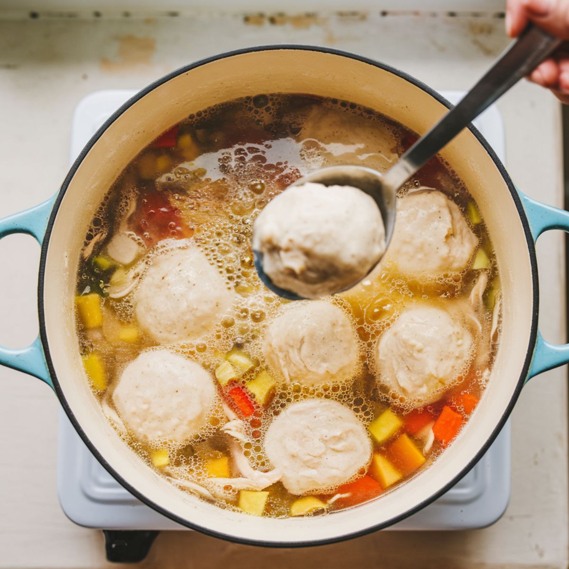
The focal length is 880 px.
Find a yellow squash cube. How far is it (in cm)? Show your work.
Location: (307, 505)
Opposite edges: (290, 509), (325, 502)
Size in the image = √((325 − 290)² + (509 − 502)²) = 36 px
Real size ≈ 1.9 cm
Depth = focal length × real size / size in the image = 880 × 1.9 / 36 = 46.4 cm
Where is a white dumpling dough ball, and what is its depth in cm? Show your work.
Location: (318, 238)
Opposite edges: (253, 248), (383, 227)
Size in the image = √((383 − 253)² + (248 − 227)²) = 132 px
Real size ≈ 5.7 cm
Depth = focal length × real size / size in the image = 880 × 5.7 / 132 = 38.0 cm
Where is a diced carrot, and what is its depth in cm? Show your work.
Location: (358, 491)
Opposite edges: (335, 500), (379, 483)
Size in the image = √((379 − 335)² + (500 − 483)²) = 47 px
Real size ≈ 2.4 cm
Depth = focal length × real size / size in the image = 880 × 2.4 / 47 = 44.9 cm
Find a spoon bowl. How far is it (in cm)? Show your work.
Location: (343, 179)
Opposite edges: (265, 285), (379, 172)
Size in the image = √((379 − 265)² + (285 − 172)²) = 161 px
Real size ≈ 7.4 cm
Depth = focal length × real size / size in the image = 880 × 7.4 / 161 = 40.4 cm
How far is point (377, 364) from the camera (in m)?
0.458
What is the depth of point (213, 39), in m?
0.513
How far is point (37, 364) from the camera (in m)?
0.412
